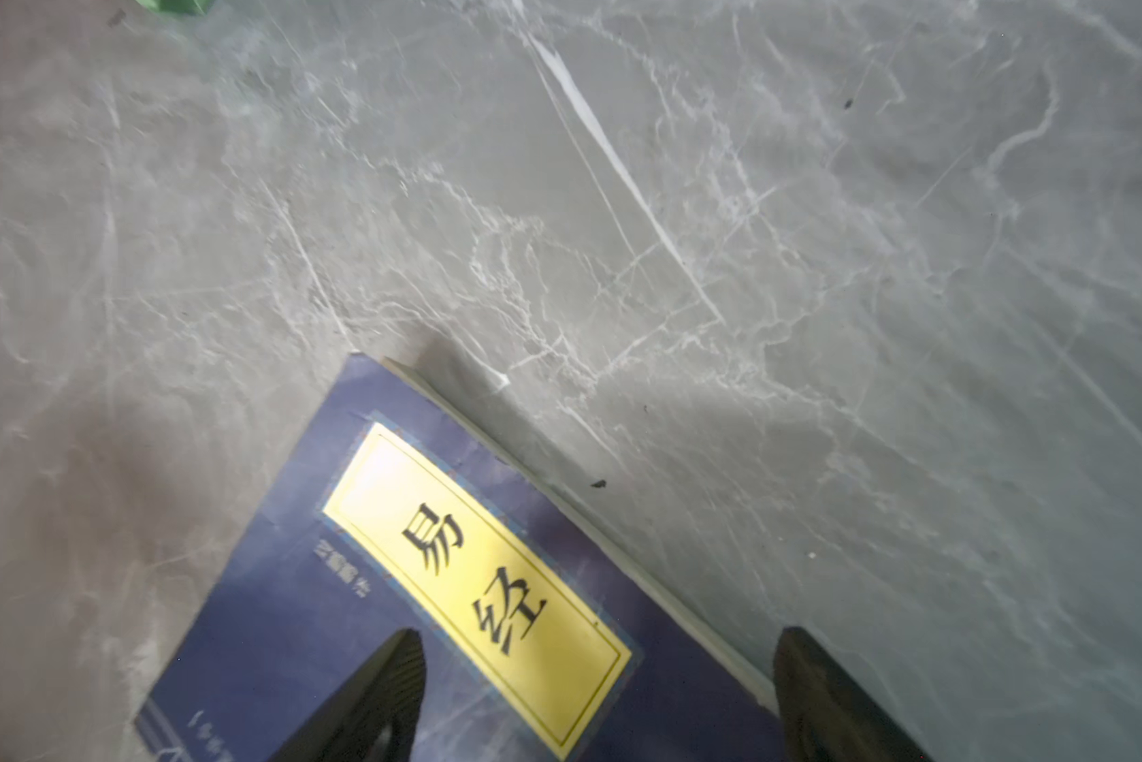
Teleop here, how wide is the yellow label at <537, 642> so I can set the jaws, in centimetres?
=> roughly 3.1 cm
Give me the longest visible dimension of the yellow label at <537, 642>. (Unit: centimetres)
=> I'd say 9.3 cm.
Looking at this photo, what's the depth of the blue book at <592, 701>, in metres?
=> That's 0.109 m.
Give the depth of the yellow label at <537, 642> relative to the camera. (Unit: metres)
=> About 0.116 m from the camera.
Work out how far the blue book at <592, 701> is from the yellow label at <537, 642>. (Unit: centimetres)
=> Roughly 1.8 cm.
